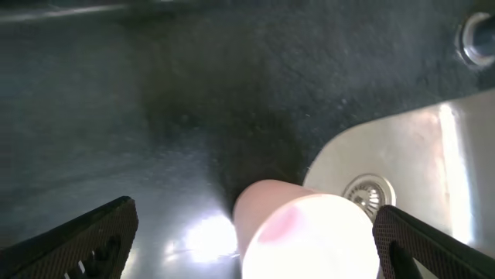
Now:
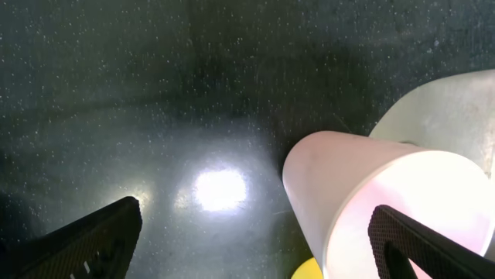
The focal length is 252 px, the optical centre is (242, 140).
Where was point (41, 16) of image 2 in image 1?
[27, 117]
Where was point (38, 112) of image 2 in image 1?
[21, 191]
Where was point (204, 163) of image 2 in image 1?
[165, 218]
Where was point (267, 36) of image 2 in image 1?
[208, 111]
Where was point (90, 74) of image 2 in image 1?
[66, 155]
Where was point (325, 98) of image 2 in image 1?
[261, 153]
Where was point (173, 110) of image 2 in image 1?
[136, 177]
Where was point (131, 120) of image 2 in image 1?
[101, 189]
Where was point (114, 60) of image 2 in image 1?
[85, 143]
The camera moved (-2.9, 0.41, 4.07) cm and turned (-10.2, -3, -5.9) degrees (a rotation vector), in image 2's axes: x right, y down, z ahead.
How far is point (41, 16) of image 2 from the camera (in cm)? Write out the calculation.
Match in image 1: (27, 117)
Lens distortion: small
Without the rotation = (27, 117) rotated by (10.2, 3, 5.9) degrees = (47, 51)
Disparity in y = 51 - 16 = 35 px
Pixels from centre = 51 - 140 = -89 px
Depth = (focal length × move down - pixels from centre × move ahead) / disparity = (252 × 0.41 - (-89) × 4.07) / 35 = (103.32 - (-362.23)) / 35 = 465.55 / 35 = 13.3 cm
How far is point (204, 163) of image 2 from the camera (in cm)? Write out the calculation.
Match in image 1: (165, 218)
Lens distortion: small
Without the rotation = (165, 218) rotated by (10.2, 3, 5.9) degrees = (177, 163)
Disparity in x = 177 - 204 = -27 px
Pixels from centre = 177 - 242 = -65 px
Depth = (focal length × move right - pixels from centre × move ahead) / disparity = (252 × (-2.9) - (-65) × 4.07) / (-27) = (-730.8 - (-264.55)) / (-27) = -466.25 / (-27) = 17.3 cm
